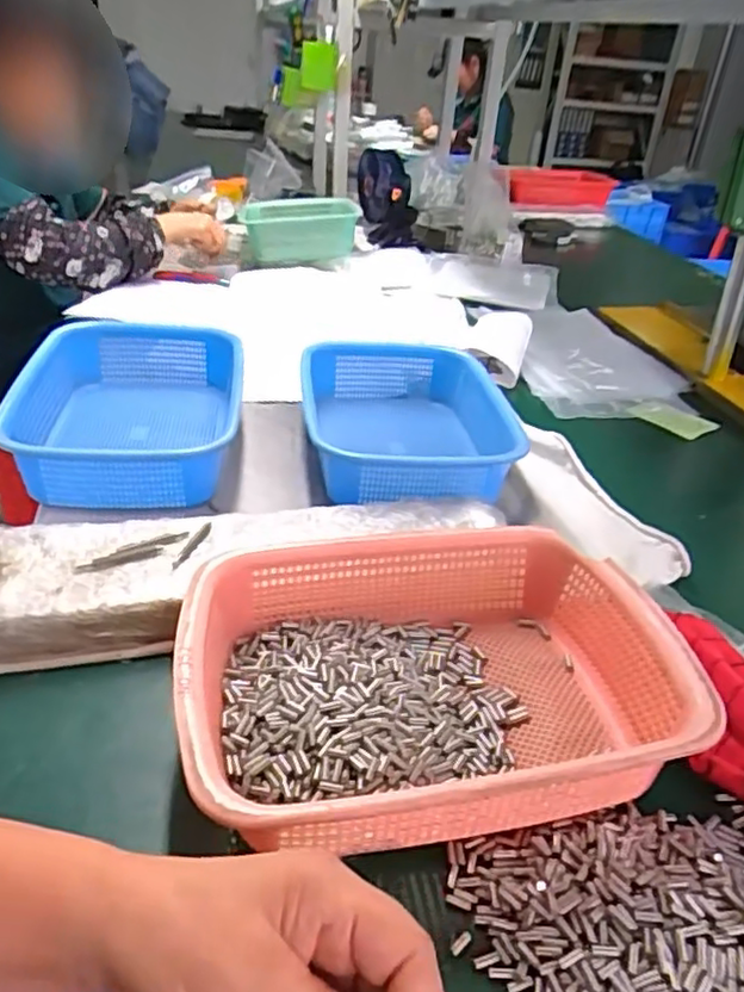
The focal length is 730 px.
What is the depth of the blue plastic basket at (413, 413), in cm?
77.0
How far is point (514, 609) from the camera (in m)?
0.417
